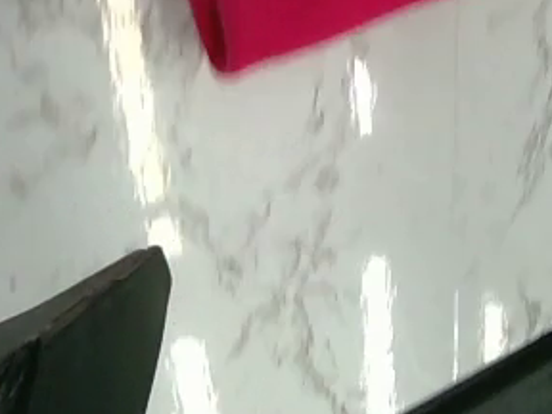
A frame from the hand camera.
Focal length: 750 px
<question>Compute the depth of point [60, 372] in camera coordinates.</question>
<answer>10.3 cm</answer>
<question>What's the depth to point [282, 232]?</question>
<answer>34.9 cm</answer>
<question>distance from camera to point [60, 338]?</question>
<answer>10.3 cm</answer>
